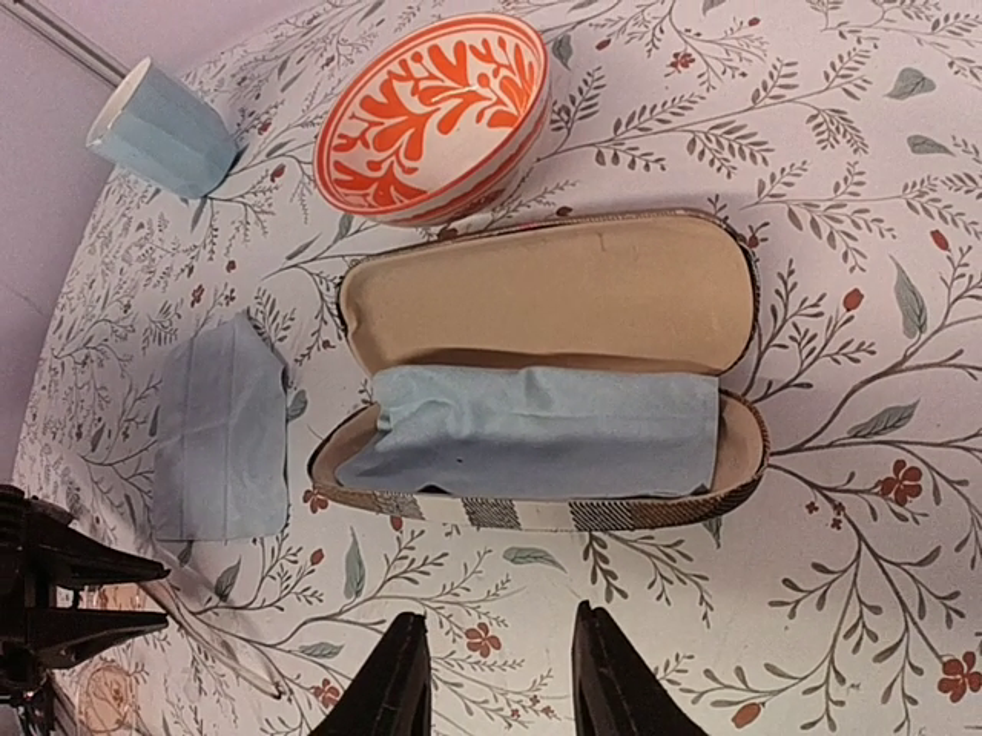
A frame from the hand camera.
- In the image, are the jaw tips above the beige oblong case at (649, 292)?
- no
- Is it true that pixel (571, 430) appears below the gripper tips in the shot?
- no
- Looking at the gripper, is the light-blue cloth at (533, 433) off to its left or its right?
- right
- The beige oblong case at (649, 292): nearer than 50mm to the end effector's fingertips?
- no
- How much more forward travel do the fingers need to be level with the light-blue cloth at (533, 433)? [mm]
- 96mm
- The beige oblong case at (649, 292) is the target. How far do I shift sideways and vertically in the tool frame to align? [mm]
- 52mm right / 37mm up
